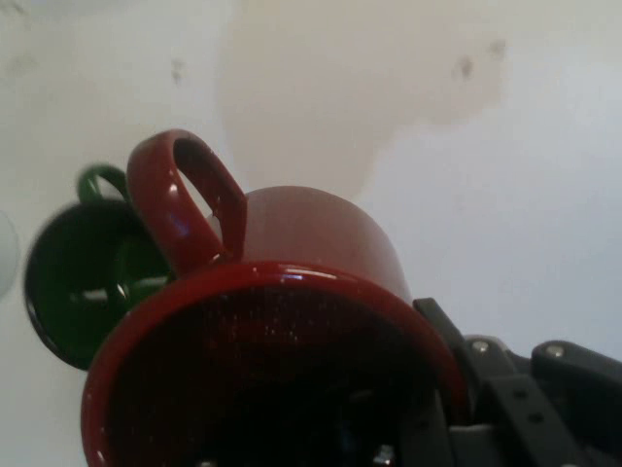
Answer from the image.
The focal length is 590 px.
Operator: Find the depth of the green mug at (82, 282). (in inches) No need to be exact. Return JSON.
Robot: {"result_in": 14}
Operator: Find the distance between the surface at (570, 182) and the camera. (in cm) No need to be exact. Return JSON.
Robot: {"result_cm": 33}
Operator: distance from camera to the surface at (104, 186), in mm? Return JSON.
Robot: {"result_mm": 358}
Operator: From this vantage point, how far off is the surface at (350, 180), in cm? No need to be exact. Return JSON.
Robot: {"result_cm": 36}
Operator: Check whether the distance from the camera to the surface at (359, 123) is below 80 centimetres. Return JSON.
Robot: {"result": true}
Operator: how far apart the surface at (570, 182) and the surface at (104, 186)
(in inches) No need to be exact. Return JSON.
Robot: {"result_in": 11}
